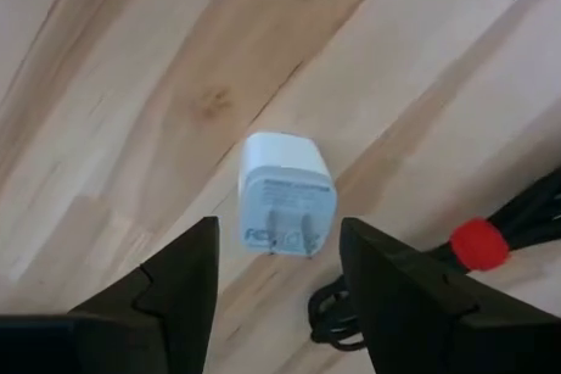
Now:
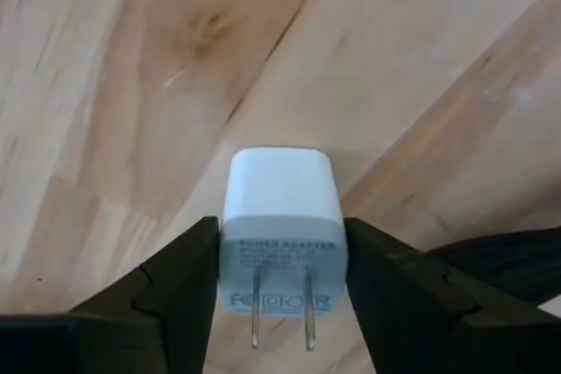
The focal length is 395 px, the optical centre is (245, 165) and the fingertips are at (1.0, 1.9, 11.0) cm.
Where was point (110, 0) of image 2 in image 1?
[152, 77]
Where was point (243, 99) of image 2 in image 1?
[236, 142]
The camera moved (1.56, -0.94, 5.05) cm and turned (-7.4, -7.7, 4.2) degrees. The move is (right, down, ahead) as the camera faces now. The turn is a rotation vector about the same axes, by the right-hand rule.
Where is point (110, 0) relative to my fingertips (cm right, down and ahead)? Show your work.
In image 1: (152, 77)
Lens distortion: small
Without the rotation = (152, 77) rotated by (7.4, 7.7, -4.2) degrees = (196, 30)
Disparity in x = 196 - 110 = 86 px
Pixels from centre = 196 - 245 = -49 px
Depth = (focal length · move right - pixels from centre · move ahead) / disparity = (395 · 1.56 - (-49) · 5.05) / 86 = (616.2 - (-247.45)) / 86 = 863.65 / 86 = 10.0 cm
Right of the camera = (x - centre x) · depth / focal length = (110 - 245) · 10.0 / 395 = -3.4 cm
Down from the camera = (y - centre y) · depth / focal length = (0 - 165) · 10.0 / 395 = -4.2 cm
From the fingertips = (right, down, depth) - fingertips = (-3.4, -4.2, 10.0) - (1.0, 1.9, 11.0) = (-4.4, -6.1, -1.0) cm
Between the fingers? no
